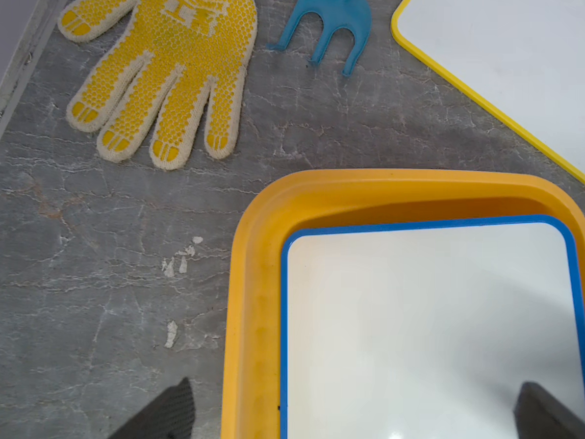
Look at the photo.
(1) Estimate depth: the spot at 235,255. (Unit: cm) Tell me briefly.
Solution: Looks like 20.3 centimetres.
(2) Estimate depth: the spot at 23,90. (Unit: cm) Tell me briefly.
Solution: Looks like 30.3 centimetres.
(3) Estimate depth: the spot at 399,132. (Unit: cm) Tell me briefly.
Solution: Looks like 29.3 centimetres.
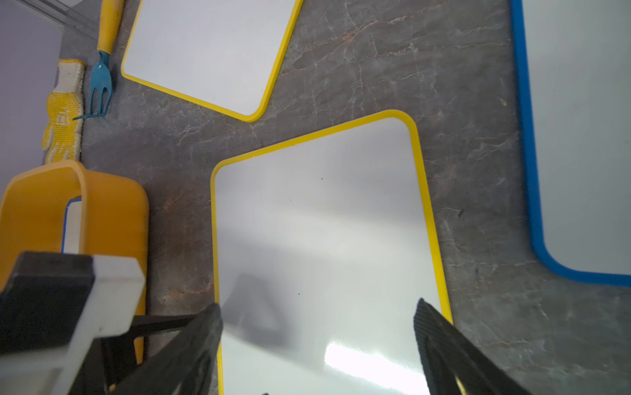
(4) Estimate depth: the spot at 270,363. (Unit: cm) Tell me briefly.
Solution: Looks like 20.0 centimetres.
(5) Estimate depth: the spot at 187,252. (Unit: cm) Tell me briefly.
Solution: Looks like 25.5 centimetres.
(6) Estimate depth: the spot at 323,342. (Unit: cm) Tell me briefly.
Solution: Looks like 18.2 centimetres.
